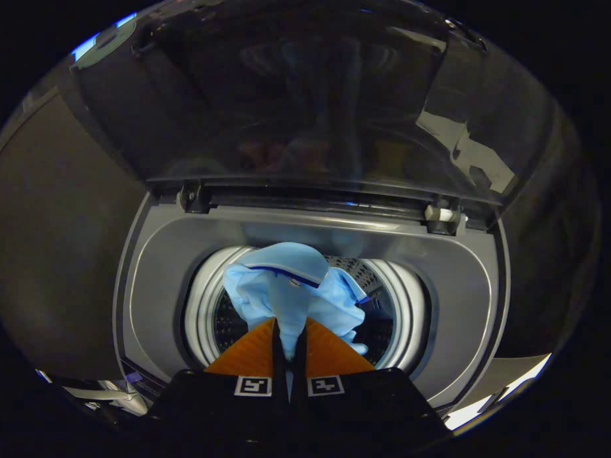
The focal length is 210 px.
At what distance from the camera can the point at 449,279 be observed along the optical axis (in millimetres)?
170

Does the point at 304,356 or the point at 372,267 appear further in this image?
the point at 372,267

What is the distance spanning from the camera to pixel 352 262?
0.218 metres

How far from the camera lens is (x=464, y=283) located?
151 mm

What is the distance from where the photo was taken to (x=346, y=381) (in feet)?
0.215

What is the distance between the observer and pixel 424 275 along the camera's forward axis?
0.649 ft

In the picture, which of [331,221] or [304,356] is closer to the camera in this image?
[304,356]

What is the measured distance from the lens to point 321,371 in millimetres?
79

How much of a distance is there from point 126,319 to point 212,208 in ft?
0.526

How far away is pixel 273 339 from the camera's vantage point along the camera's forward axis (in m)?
0.111

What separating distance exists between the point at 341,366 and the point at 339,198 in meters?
0.150

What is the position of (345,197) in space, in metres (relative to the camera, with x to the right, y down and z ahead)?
(0.036, -0.032, 0.185)

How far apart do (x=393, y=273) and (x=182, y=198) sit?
23.1 centimetres

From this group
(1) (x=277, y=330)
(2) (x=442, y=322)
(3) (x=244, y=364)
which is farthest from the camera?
(2) (x=442, y=322)

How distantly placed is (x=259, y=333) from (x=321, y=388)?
0.066 meters

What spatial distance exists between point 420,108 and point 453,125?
0.029m

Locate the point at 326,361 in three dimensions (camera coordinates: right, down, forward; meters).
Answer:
(0.012, 0.077, 0.088)

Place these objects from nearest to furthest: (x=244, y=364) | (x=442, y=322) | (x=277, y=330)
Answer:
1. (x=244, y=364)
2. (x=277, y=330)
3. (x=442, y=322)

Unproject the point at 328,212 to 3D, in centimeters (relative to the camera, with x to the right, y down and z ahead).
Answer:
(2.0, -1.6, 18.0)

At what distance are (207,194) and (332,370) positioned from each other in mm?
193

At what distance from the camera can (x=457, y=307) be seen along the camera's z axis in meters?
0.149

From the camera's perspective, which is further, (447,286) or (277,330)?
(447,286)

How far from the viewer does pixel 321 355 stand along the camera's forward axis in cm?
9.4
